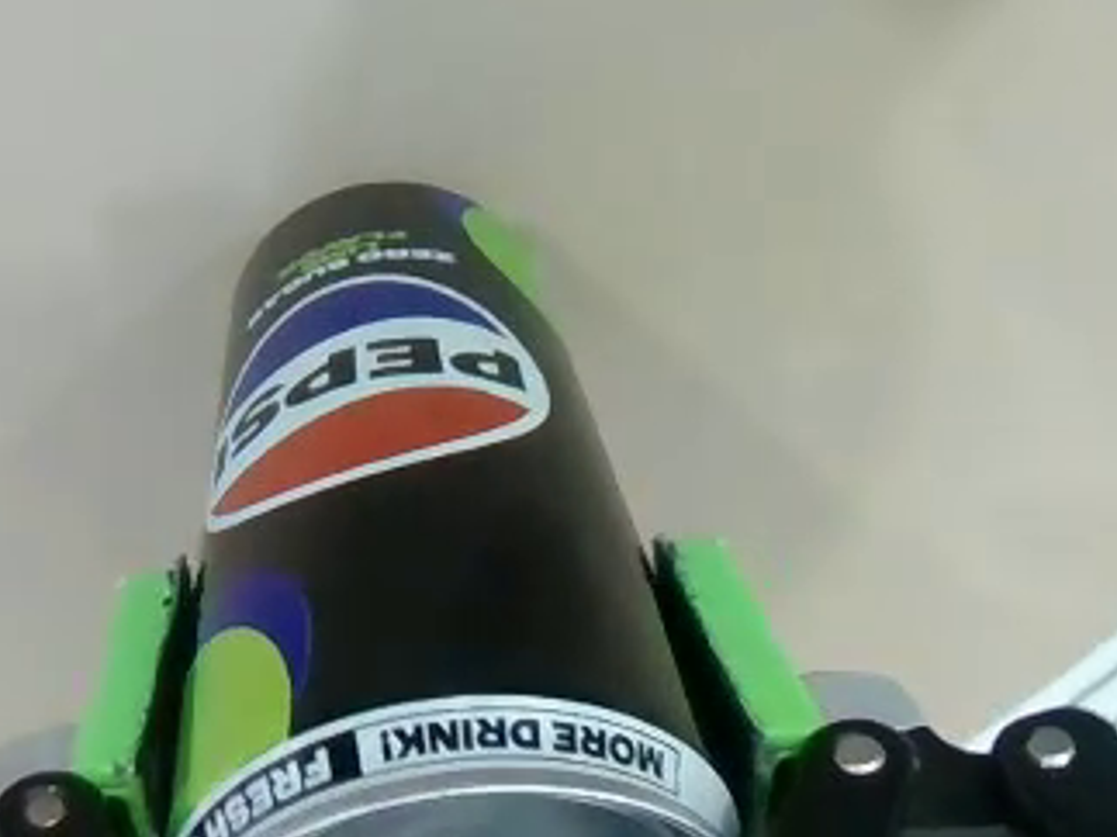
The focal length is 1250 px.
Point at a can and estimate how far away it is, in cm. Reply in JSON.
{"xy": [451, 807], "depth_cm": 9.4}
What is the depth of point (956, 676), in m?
0.276
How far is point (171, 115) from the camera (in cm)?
22.9
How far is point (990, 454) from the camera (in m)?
0.254
